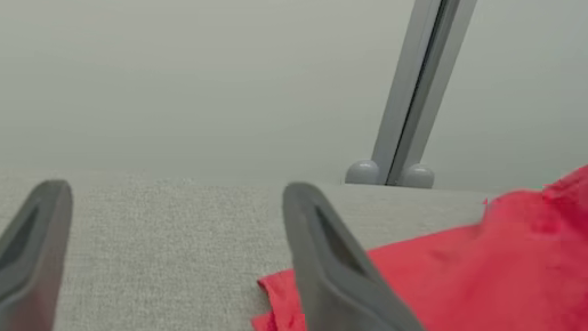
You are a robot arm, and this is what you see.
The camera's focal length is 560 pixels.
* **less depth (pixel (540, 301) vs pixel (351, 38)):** Pixel (540, 301)
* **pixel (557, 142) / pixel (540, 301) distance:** 21.1 inches
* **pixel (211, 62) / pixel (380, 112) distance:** 8.5 inches
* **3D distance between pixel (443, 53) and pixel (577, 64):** 6.4 inches
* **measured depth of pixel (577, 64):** 28.3 inches
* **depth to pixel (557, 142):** 30.2 inches
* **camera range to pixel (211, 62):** 25.0 inches
